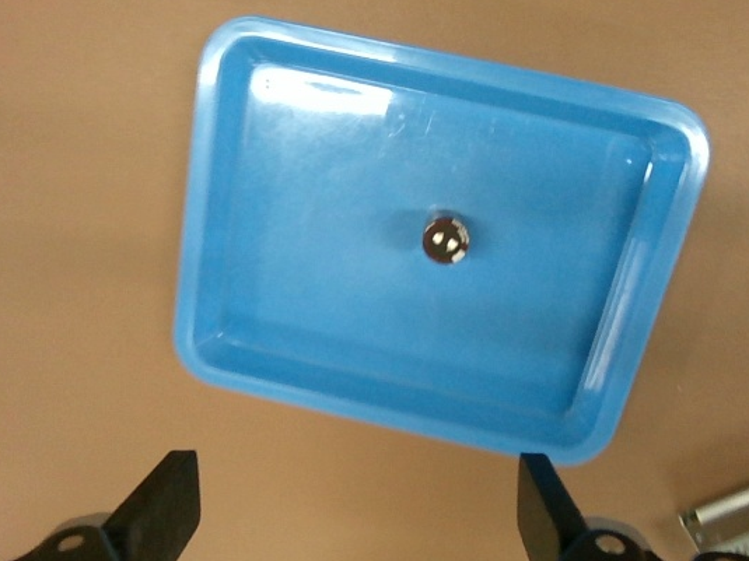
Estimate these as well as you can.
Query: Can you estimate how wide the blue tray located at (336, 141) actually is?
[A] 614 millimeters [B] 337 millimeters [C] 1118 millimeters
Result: B
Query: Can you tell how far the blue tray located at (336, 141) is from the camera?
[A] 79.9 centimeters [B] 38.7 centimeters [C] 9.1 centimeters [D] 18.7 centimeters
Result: B
